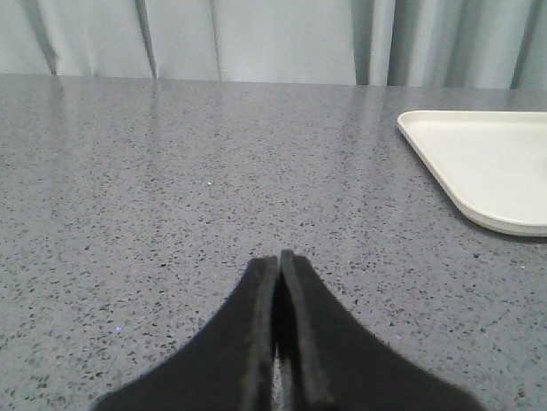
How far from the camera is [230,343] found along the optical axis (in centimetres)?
7.6

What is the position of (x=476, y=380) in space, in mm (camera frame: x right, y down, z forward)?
(81, 70, 177)

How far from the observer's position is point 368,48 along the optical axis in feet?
1.889

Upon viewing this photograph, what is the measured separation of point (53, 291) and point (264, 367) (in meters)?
0.178

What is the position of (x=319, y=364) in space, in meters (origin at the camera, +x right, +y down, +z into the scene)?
(0.007, 0.025, 0.069)

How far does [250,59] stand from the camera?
57.5 centimetres

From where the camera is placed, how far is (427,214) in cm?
28.8

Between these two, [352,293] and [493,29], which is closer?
[352,293]

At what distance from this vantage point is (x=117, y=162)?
1.153 ft

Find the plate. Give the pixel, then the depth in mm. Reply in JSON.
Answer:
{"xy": [498, 170], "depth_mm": 348}

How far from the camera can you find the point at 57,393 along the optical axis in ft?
0.554

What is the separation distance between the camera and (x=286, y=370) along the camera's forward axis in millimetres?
95

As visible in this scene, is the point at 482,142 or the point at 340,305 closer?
the point at 340,305

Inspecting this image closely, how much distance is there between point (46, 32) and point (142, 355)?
1.758 ft

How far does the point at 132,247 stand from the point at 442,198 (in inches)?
8.29

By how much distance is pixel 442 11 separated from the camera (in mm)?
544

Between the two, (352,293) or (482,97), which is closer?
(352,293)

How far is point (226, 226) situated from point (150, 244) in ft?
0.151
